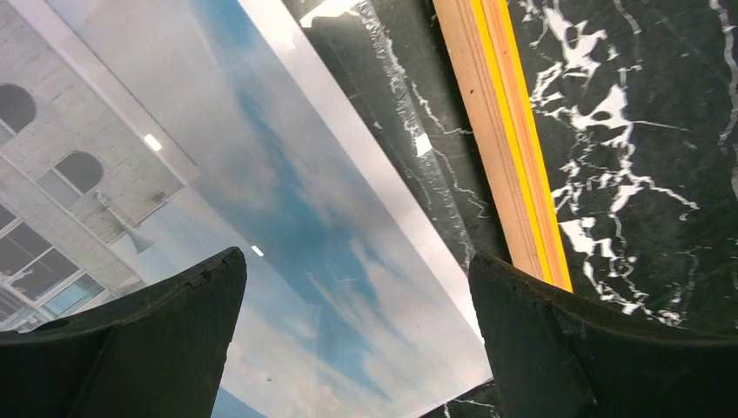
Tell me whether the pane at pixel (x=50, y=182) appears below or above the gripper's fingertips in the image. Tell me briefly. In the image, the pane at pixel (x=50, y=182) is above the gripper's fingertips.
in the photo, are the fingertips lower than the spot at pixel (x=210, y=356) No.
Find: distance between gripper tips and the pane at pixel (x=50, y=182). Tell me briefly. My estimate: 0.148 m.
